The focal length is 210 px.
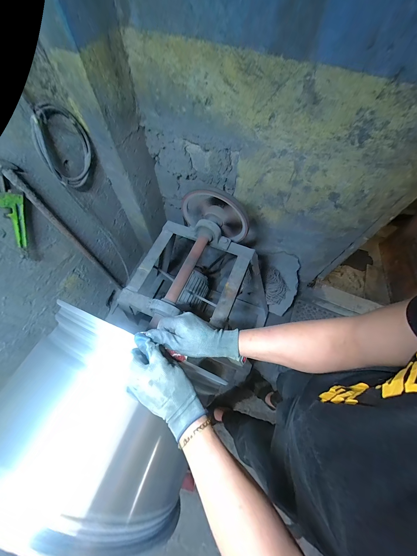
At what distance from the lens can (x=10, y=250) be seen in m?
0.63

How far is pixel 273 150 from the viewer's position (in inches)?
26.90

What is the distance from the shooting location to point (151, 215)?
1053 millimetres

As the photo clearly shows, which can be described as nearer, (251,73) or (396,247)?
(251,73)

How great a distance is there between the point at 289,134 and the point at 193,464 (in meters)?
0.80

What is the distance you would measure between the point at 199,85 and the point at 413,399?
816 millimetres

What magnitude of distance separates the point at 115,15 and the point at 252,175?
21.78 inches

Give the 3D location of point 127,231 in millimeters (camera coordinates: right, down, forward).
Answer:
(-423, -243, 1106)

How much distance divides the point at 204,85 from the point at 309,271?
35.43 inches

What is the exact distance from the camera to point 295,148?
653 millimetres

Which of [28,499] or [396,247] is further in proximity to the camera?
[396,247]

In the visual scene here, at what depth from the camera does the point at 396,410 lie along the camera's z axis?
0.20m

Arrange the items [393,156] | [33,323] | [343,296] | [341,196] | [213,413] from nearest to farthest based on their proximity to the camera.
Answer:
1. [393,156]
2. [341,196]
3. [33,323]
4. [213,413]
5. [343,296]

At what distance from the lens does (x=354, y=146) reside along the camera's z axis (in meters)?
0.59

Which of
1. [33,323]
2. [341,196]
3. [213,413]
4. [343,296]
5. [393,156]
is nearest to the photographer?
[393,156]

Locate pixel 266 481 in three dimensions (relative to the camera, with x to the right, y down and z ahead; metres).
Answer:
(0.132, 0.459, 0.478)

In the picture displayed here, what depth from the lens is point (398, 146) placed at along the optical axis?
552 millimetres

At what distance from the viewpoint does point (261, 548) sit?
0.21 metres

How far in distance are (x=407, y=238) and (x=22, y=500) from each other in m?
1.79

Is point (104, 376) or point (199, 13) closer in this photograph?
point (104, 376)

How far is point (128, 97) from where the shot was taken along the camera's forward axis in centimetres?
68.0

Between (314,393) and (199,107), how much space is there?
0.82m

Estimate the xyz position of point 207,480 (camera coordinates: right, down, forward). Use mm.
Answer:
(-2, 257, 268)
